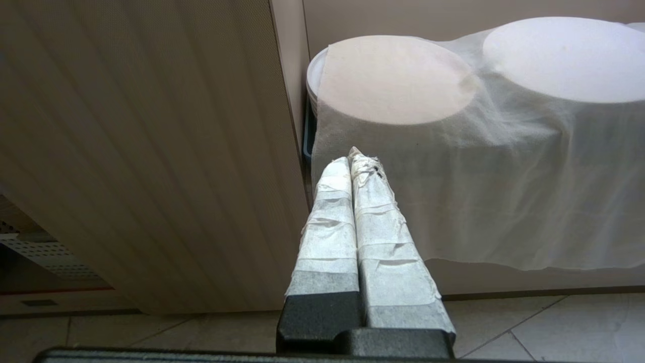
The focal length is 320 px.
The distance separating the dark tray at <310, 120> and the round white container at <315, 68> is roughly 9.2 centimeters.
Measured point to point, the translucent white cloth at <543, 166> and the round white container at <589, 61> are 17.2 centimeters apart.
